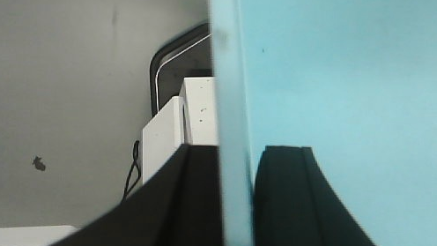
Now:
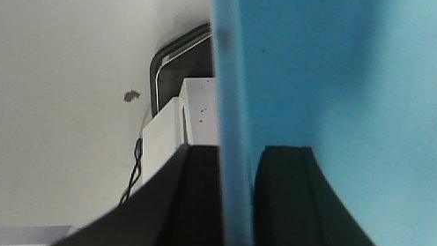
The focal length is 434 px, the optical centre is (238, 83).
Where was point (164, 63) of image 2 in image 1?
[164, 62]
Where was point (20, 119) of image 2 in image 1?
[20, 118]
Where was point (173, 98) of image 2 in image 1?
[173, 97]
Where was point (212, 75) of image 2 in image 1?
[212, 74]
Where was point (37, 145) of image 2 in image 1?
[36, 145]
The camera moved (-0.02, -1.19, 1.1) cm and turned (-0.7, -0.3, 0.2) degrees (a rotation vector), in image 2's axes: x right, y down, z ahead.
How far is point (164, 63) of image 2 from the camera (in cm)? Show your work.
Match in image 1: (164, 62)
Lens distortion: small
Without the rotation = (164, 62) rotated by (0.7, 0.3, -0.2) degrees = (166, 57)
Disparity in y = 57 - 63 = -6 px, too small to triangulate
Depth: about 105.2 cm
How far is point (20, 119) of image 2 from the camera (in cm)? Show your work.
Match in image 1: (20, 118)
Lens distortion: small
Without the rotation = (20, 118) rotated by (0.7, 0.3, -0.2) degrees = (23, 113)
Disparity in y = 113 - 119 = -6 px, too small to triangulate
Depth: about 97.8 cm
